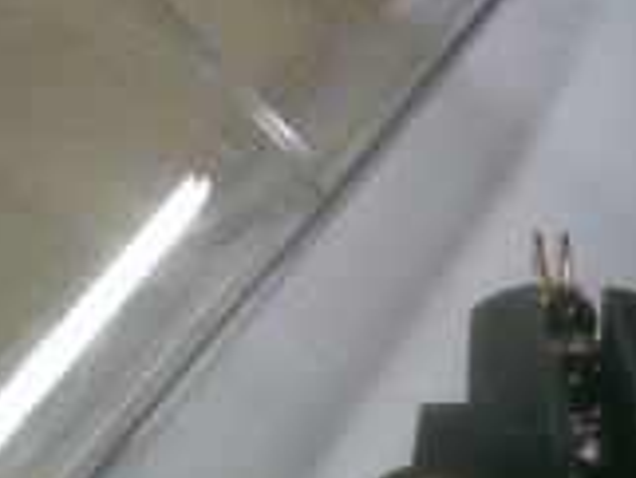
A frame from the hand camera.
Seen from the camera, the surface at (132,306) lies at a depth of 232 millimetres.
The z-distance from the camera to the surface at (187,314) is 234 millimetres.
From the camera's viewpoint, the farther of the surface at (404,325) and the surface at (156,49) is the surface at (156,49).
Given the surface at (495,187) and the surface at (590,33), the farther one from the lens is the surface at (590,33).
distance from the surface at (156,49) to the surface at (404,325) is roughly 115 millimetres
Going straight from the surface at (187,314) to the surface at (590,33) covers 189 millimetres.
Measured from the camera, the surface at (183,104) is 270 millimetres away.
